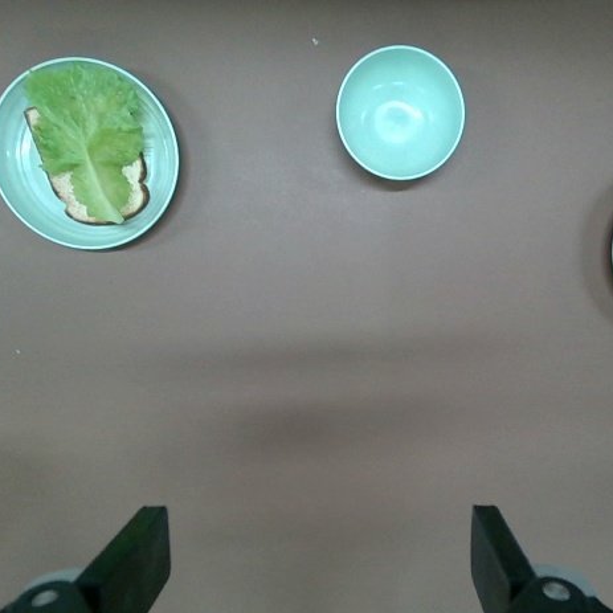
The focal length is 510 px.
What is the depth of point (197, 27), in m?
0.556
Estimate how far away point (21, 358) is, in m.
0.599
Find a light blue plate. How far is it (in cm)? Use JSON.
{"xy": [21, 182], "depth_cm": 55.8}
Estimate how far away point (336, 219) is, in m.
0.595
